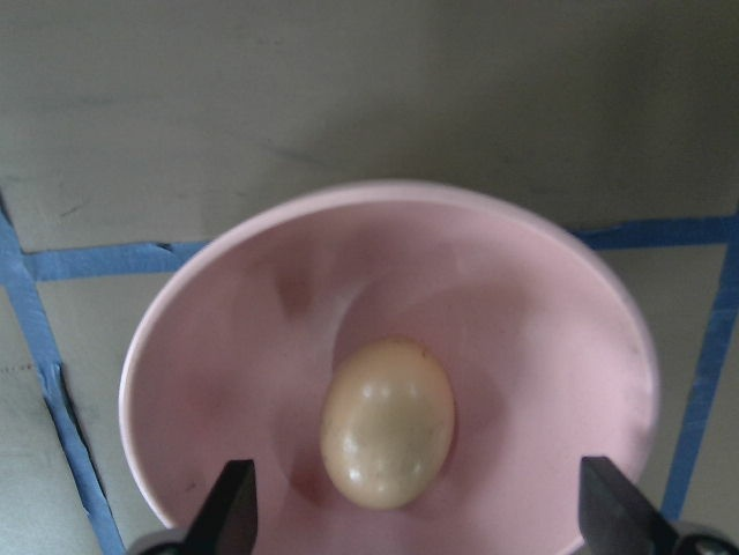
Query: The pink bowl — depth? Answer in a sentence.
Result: I'd say 17.0 centimetres.
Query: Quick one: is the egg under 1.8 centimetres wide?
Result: No
